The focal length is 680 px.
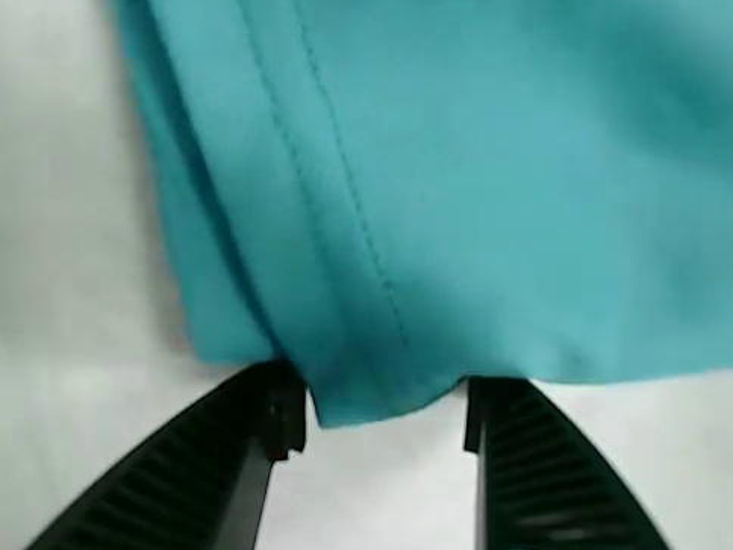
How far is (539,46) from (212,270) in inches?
2.61

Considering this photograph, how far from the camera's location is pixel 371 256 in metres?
0.118

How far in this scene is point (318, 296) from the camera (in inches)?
4.76

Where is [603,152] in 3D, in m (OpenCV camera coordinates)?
(0.040, -0.021, 0.119)

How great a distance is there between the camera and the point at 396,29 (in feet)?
0.355

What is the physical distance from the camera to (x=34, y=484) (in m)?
0.139

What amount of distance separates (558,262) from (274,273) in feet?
0.167

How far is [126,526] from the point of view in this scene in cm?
8.6

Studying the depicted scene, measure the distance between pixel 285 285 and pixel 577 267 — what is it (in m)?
0.053

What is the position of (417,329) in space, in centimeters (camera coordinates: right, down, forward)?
(0.9, 1.0, 12.3)

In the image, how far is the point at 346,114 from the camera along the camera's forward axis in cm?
11.1

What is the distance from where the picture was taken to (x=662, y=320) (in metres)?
0.131

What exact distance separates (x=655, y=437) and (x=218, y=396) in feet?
0.295

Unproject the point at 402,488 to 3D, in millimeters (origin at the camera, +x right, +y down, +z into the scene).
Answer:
(7, 45, 145)

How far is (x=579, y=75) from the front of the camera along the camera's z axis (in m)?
0.113

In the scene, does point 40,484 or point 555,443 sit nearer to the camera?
point 555,443

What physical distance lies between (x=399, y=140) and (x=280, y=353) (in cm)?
4.5

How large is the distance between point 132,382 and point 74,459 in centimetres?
2.3

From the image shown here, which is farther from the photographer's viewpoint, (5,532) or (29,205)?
(5,532)

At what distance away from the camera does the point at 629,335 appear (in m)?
0.131
